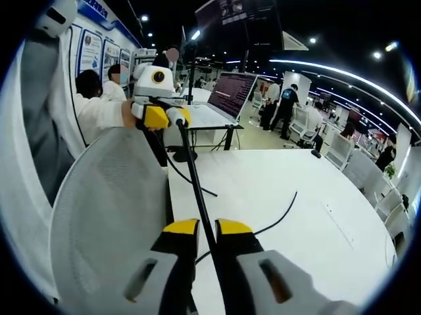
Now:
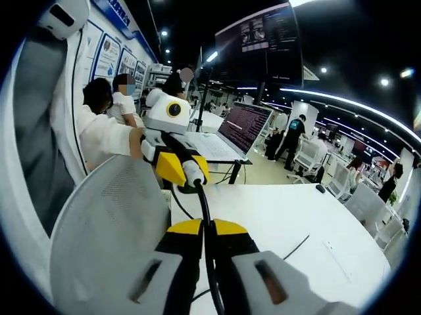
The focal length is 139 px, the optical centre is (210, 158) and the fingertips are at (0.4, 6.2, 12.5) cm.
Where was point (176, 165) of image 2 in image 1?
[161, 112]
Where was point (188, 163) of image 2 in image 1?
[170, 109]
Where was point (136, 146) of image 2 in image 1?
[128, 116]
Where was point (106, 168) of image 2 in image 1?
[103, 140]
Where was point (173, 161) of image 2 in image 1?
[159, 110]
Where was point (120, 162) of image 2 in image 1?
[115, 133]
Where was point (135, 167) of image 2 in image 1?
[130, 136]
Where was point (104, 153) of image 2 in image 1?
[101, 128]
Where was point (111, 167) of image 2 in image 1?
[107, 138]
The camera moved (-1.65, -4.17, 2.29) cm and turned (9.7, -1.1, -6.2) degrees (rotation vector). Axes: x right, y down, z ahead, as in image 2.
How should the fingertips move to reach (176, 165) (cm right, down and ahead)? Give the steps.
Match in image 1: (161, 112)
Lens distortion: too large to triangulate
Depth ≈ 15.2 cm
Right of the camera = (x - centre x) × depth / focal length = (176 - 210) × 15.2 / 139 = -3.7 cm
Down from the camera = (y - centre y) × depth / focal length = (165 - 158) × 15.2 / 139 = 0.8 cm
From the fingertips = (right, down, depth) - fingertips = (-3.7, 0.8, 15.2) - (0.4, 6.2, 12.5) = (-4.1, -5.4, 2.7) cm
Between the fingers? no
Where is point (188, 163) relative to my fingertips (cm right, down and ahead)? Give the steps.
Match in image 1: (170, 109)
Lens distortion: too large to triangulate
Depth ≈ 16.2 cm
Right of the camera = (x - centre x) × depth / focal length = (188 - 210) × 16.2 / 139 = -2.6 cm
Down from the camera = (y - centre y) × depth / focal length = (163 - 158) × 16.2 / 139 = 0.6 cm
From the fingertips = (right, down, depth) - fingertips = (-2.6, 0.6, 16.2) - (0.4, 6.2, 12.5) = (-3.0, -5.6, 3.7) cm
Between the fingers? no
